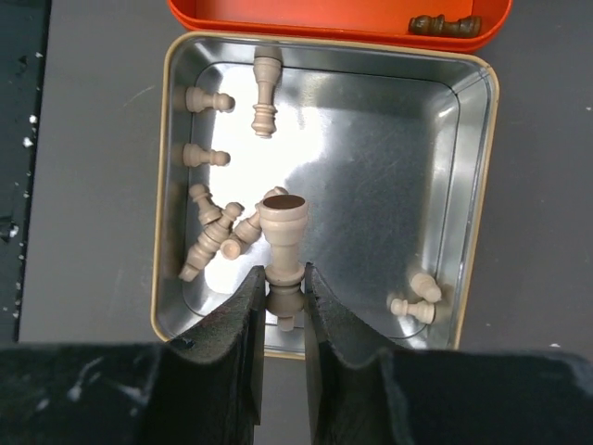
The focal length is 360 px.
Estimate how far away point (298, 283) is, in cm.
14.1
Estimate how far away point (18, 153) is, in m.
0.261
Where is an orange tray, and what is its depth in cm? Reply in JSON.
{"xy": [373, 20], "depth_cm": 23.8}
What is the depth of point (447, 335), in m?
0.221
